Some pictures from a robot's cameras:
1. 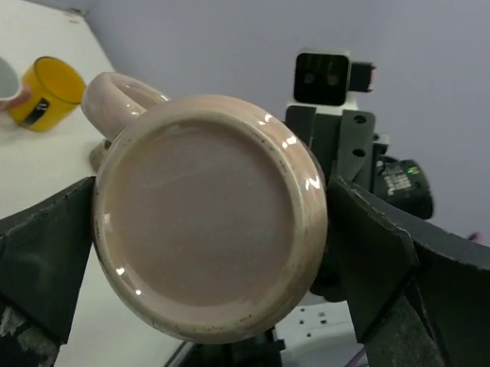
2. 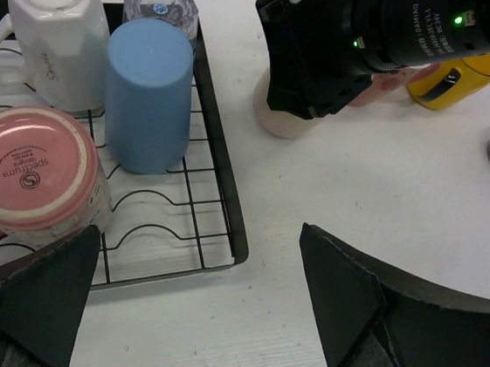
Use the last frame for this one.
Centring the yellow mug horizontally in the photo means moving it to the left.
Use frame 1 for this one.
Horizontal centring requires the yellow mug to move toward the right.
